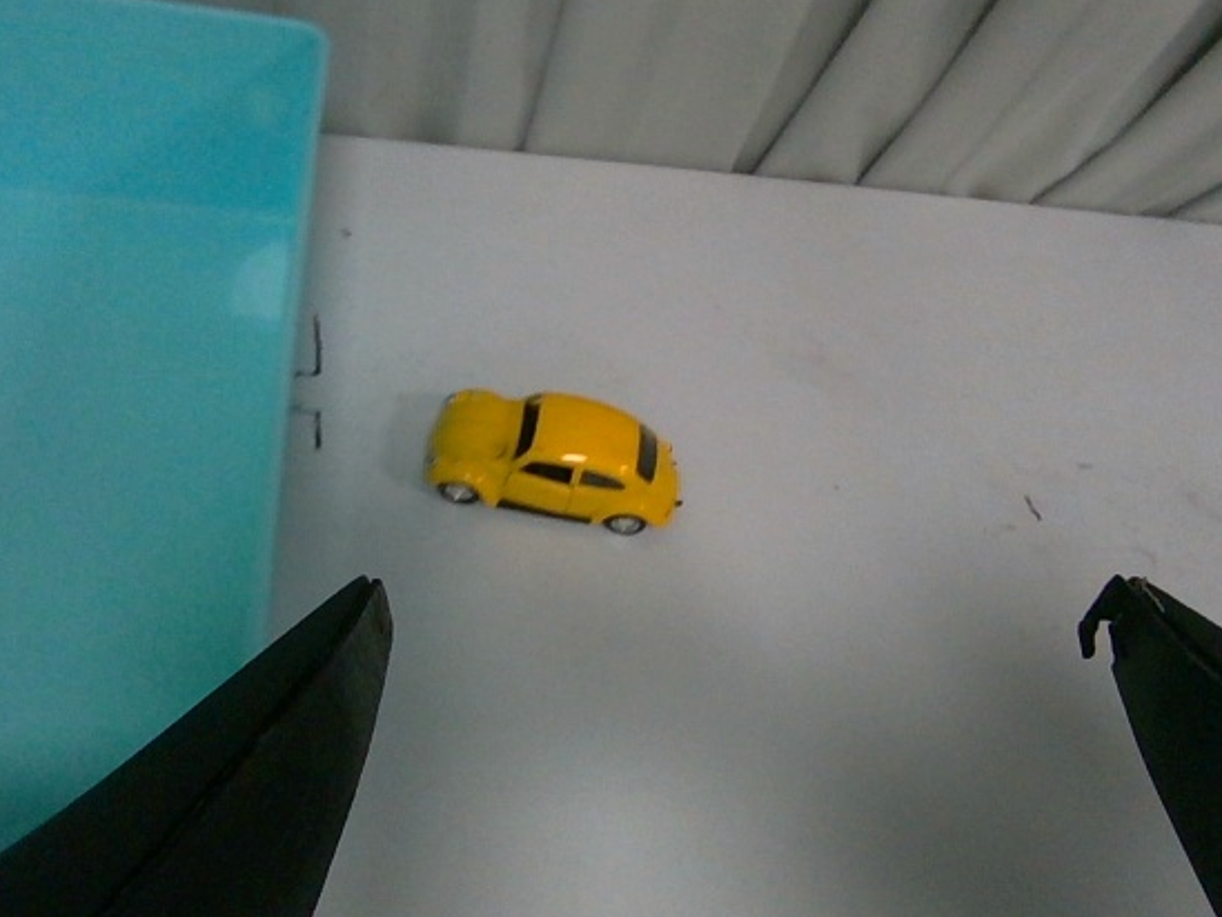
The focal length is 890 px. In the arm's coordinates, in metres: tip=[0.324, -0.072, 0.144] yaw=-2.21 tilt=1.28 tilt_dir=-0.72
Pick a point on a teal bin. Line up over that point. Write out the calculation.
Teal bin: pixel (99, 410)
Where the gripper would land: below the picture
Gap right in the picture: about -0.168 m
Gap up in the picture: about 0.171 m
Picture right, in the arm's axes = (cos(yaw), sin(yaw)) = (cos(-2.21), sin(-2.21)) = (-0.597, -0.803)
Picture up, in the arm's axes = (-sin(yaw), cos(yaw)) = (0.803, -0.597)
Move = gap right * picture right + gap up * picture up = -0.168 * (-0.597, -0.803) + 0.171 * (0.803, -0.597) = (0.238, 0.033) m
Target = tip + move = (0.324, -0.072) + (0.238, 0.033) = (0.562, -0.039) m
Length of the move = sqrt(0.238^2 + 0.033^2) = 0.240 m
Lined up before moving (within 0.02 m)? 0.240 >= 0.02, so no
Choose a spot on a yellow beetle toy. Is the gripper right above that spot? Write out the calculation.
Yellow beetle toy: pixel (559, 464)
Where the gripper would land: below the picture
Gap right in the picture: about 0.006 m
Gap up in the picture: about 0.161 m
Picture right, in the arm's axes = (cos(yaw), sin(yaw)) = (cos(-2.21), sin(-2.21)) = (-0.597, -0.803)
Picture up, in the arm's axes = (-sin(yaw), cos(yaw)) = (0.803, -0.597)
Move = gap right * picture right + gap up * picture up = 0.006 * (-0.597, -0.803) + 0.161 * (0.803, -0.597) = (0.126, -0.101) m
Target = tip + move = (0.324, -0.072) + (0.126, -0.101) = (0.450, -0.173) m
Length of the move = sqrt(0.126^2 + (-0.101)^2) = 0.161 m
Lined up (within 0.02 m)? 0.161 >= 0.02, so no
